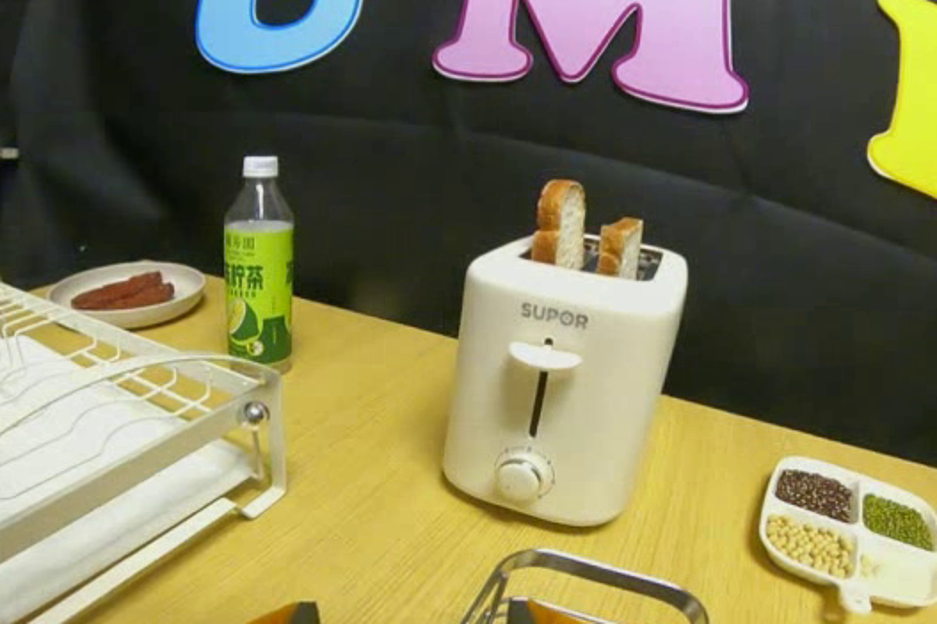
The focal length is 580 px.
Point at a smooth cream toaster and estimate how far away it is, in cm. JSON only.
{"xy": [568, 329], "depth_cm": 27.9}
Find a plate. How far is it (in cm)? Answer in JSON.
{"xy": [180, 276], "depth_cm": 68.6}
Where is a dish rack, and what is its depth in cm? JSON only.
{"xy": [38, 445], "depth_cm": 34.1}
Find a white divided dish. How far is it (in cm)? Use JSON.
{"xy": [891, 578], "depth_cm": 25.3}
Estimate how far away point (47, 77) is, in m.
0.749
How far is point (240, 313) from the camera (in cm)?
45.8
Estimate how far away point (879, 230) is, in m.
0.470
